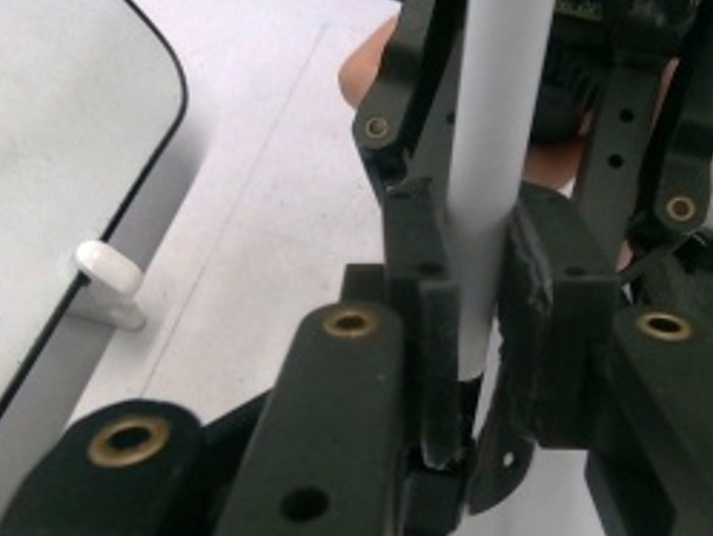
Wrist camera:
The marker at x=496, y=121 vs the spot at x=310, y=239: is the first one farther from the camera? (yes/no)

No

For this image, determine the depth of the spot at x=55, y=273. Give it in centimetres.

20.8 centimetres

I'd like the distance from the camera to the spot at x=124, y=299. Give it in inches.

8.7 inches

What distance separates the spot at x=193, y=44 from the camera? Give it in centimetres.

36.5 centimetres

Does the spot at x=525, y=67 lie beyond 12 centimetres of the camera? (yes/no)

No

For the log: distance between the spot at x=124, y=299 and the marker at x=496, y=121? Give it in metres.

0.166 metres

